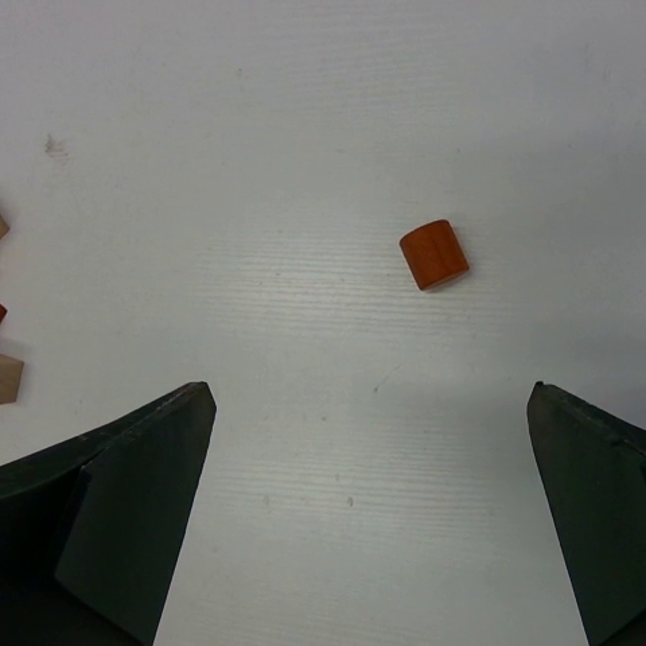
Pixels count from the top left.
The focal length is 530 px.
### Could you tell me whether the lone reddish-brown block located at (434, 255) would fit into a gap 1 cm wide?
No.

